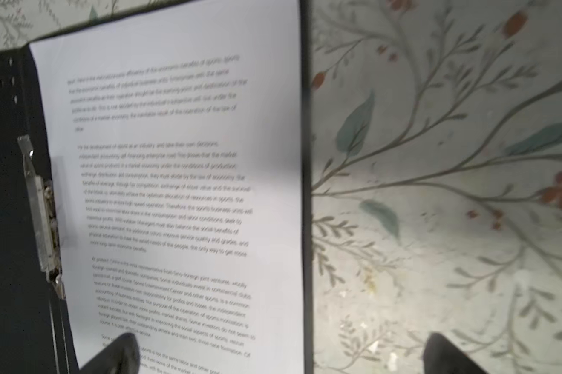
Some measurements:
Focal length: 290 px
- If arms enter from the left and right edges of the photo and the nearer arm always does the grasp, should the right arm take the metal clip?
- no
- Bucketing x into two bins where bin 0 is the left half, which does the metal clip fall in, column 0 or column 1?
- column 0
